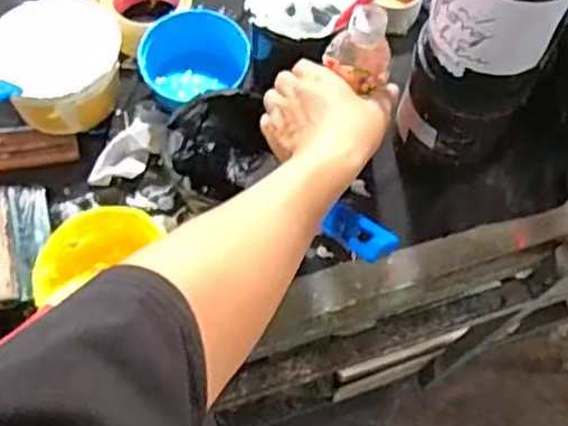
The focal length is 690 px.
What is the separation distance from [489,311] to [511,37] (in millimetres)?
398

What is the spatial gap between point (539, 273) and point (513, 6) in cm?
37.5

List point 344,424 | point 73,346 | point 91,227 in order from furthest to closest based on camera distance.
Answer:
point 344,424, point 91,227, point 73,346

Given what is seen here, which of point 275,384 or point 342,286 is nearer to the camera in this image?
point 342,286

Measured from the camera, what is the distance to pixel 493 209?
0.751 m

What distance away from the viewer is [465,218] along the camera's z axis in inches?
29.53

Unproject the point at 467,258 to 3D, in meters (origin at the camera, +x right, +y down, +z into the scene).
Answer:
(0.195, 0.048, 0.727)

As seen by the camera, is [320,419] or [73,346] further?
[320,419]

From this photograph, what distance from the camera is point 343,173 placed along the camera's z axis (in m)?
0.501

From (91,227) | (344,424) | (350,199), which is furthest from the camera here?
(344,424)

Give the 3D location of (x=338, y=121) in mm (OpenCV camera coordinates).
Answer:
(41, -69, 516)

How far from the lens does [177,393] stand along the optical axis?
0.308m

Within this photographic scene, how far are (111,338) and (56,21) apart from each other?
512mm

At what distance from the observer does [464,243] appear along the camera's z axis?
2.369ft

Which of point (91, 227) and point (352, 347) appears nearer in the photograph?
point (91, 227)

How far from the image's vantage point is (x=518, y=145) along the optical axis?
0.734 m

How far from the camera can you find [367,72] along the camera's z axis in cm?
60.1

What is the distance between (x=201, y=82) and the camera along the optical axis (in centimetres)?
78.7

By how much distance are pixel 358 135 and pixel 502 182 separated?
0.291 m

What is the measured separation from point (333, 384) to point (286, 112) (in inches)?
31.42

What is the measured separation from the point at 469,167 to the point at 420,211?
0.069 m

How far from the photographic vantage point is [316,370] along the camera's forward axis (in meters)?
0.783

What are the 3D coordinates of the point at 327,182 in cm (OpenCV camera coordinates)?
(3.0, -2.1, 47.9)
